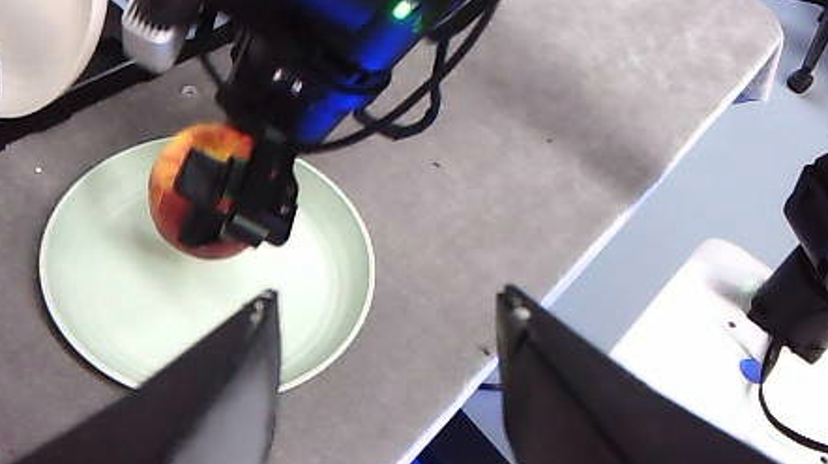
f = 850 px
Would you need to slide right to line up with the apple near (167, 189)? no
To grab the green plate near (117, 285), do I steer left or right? Left.
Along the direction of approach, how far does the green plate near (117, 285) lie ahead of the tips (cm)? That'd be 35.0 cm.
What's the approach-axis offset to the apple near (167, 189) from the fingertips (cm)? 32.6 cm forward.
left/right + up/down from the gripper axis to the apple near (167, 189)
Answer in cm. The alignment correction needed for the apple near (167, 189) in gripper coordinates is 12.4 cm left and 11.6 cm down.
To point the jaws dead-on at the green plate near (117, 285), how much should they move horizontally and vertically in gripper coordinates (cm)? Move the gripper 16.7 cm left and 19.0 cm down.
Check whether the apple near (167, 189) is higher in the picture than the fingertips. Yes.
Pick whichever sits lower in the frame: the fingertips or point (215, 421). Point (215, 421) is lower in the frame.
